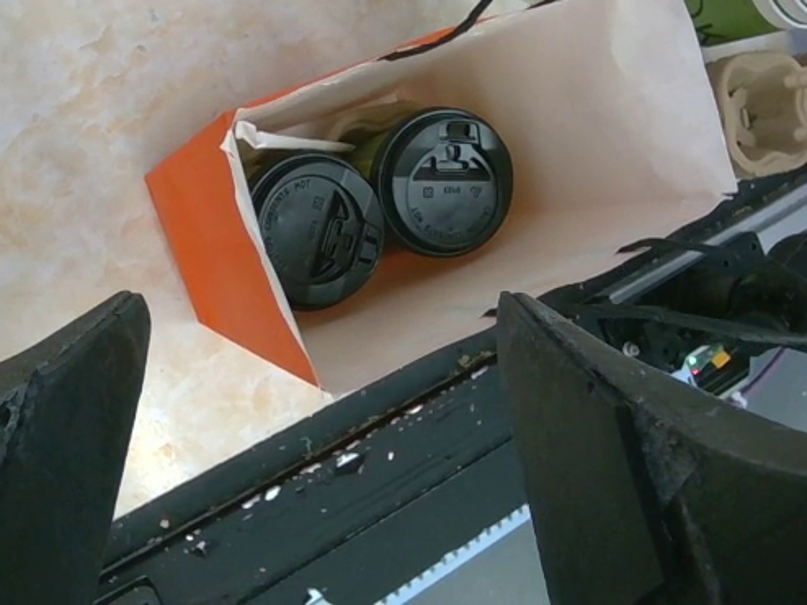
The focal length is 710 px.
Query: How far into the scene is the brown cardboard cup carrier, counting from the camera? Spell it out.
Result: Thirty-seven centimetres
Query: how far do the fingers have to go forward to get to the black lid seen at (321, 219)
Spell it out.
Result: Sixteen centimetres
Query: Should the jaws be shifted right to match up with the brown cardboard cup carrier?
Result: Yes
